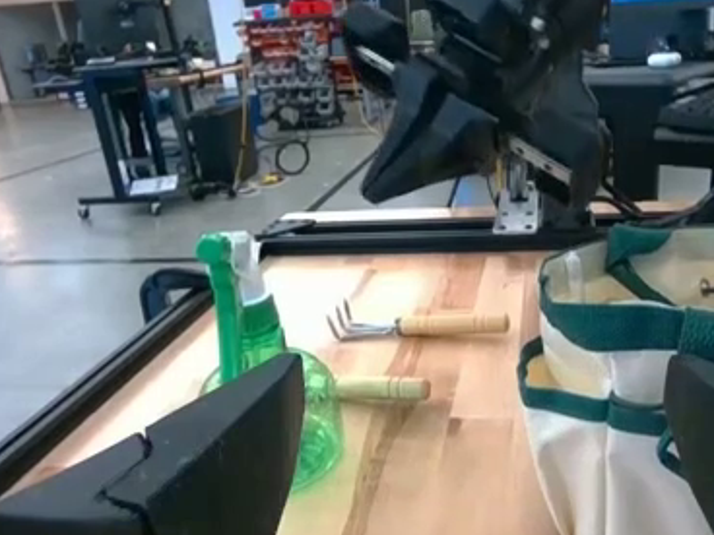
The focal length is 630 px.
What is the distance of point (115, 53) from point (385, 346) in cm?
413.9

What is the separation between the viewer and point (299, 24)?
5.362 metres

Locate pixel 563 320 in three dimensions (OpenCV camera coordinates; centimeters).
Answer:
(8.6, 2.2, 25.2)

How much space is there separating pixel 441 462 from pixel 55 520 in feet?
1.191

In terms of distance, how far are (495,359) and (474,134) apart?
214 mm

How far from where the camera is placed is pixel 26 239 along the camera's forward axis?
4.285m

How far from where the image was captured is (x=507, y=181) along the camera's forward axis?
2.419 feet

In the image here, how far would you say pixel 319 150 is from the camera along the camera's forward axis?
5.433 meters

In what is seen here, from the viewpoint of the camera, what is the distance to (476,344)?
52.4 centimetres

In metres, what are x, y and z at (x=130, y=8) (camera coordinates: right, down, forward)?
(-1.410, -1.635, 4.146)

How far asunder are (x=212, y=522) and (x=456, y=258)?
65.5 cm

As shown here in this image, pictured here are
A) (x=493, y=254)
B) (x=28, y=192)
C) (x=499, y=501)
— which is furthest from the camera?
(x=28, y=192)

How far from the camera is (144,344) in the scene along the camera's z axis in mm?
586

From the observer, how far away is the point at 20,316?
10.251 ft

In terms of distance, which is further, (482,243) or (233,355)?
(482,243)

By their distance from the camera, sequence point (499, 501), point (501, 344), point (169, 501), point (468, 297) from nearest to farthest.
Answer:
point (169, 501)
point (499, 501)
point (501, 344)
point (468, 297)

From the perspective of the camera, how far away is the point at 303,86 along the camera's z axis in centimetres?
553.7

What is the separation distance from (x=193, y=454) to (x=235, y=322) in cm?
28.4

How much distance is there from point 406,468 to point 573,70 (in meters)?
0.269

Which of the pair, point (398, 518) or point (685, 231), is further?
point (398, 518)

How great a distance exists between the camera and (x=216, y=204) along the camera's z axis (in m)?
4.526

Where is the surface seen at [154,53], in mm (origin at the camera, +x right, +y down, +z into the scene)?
(-1300, -1393, 4256)

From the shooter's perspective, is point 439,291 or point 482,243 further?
point 482,243
